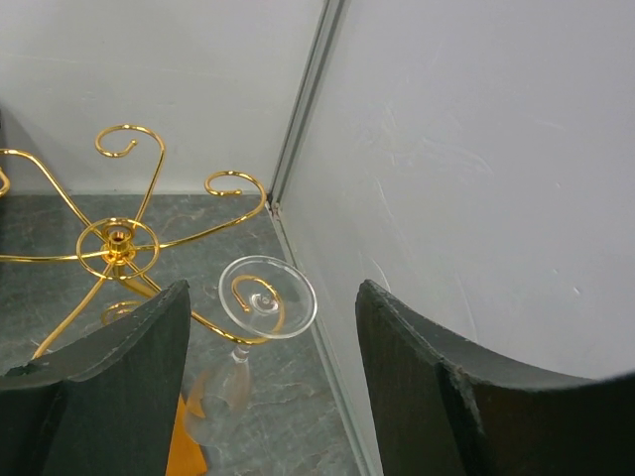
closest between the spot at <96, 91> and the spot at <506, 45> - The spot at <506, 45>.
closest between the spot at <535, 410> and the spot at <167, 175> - The spot at <535, 410>.
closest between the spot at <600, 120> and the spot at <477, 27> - The spot at <600, 120>.
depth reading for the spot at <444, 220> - 47.7 cm.
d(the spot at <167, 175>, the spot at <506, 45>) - 61.0 cm.
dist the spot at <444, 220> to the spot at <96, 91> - 55.3 cm.
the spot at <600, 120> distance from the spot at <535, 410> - 34.5 cm.
